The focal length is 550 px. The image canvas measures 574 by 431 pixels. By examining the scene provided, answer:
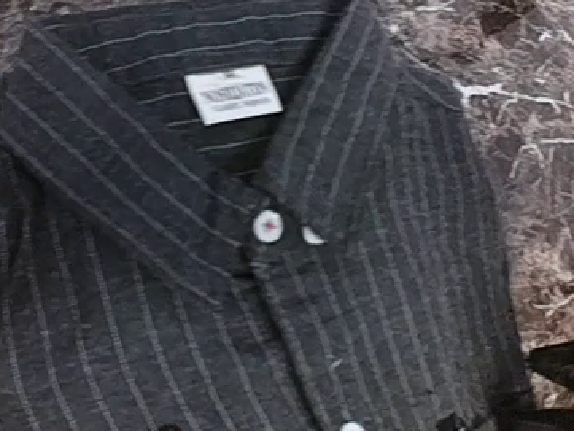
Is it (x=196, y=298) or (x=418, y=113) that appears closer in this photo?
(x=196, y=298)

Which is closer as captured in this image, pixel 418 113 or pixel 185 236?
pixel 185 236

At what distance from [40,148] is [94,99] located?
0.083ft

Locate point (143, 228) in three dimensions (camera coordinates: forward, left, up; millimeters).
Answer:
(173, 46, -5)

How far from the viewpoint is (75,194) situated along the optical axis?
0.165 metres

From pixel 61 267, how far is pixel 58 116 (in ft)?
0.163

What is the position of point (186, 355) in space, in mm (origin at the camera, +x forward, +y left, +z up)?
(170, 32, -45)

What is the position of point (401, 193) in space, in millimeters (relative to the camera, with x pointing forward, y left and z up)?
(228, -49, 9)

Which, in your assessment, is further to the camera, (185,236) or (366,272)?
(366,272)

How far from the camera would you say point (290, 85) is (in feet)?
0.706

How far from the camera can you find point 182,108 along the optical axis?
19.6 cm

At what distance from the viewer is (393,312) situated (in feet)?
0.690

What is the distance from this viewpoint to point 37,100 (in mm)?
168

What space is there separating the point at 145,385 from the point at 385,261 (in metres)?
0.105

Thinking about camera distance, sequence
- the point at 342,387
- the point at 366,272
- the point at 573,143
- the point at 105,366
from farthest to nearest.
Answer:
the point at 573,143
the point at 366,272
the point at 342,387
the point at 105,366

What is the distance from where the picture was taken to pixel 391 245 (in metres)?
0.220

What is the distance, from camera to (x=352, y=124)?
8.59 inches

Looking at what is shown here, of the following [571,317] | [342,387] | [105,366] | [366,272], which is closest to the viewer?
[105,366]

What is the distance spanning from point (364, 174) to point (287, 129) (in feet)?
0.122

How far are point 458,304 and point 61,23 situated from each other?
7.90 inches

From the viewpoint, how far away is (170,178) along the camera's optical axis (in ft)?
0.595

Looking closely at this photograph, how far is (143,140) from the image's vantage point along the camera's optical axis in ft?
0.591

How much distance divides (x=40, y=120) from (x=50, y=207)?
1.15 inches
